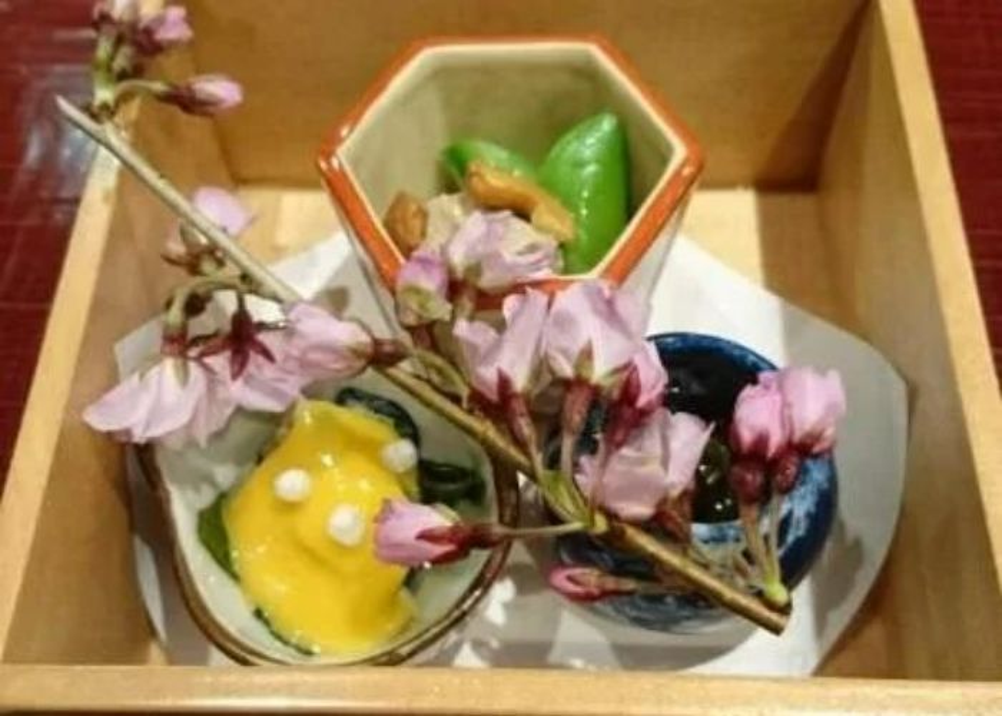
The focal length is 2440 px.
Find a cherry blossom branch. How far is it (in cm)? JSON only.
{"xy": [417, 384], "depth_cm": 37.2}
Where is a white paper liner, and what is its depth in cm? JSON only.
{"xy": [523, 586], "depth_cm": 41.8}
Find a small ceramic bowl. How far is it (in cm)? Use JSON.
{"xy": [513, 119], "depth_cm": 44.7}
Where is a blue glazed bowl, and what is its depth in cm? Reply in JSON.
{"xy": [713, 503], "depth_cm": 39.4}
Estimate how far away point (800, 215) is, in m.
0.474
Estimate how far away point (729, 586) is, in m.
0.354
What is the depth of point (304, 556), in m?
0.397
